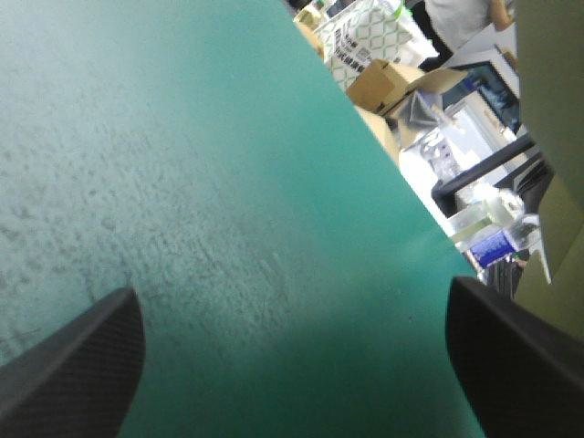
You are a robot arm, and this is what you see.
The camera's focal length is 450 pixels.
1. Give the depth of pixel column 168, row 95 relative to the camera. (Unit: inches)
16 inches.
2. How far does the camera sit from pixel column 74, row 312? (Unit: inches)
10 inches.
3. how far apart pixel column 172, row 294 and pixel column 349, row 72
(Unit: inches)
56 inches.
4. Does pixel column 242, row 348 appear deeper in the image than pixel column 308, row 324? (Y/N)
N.
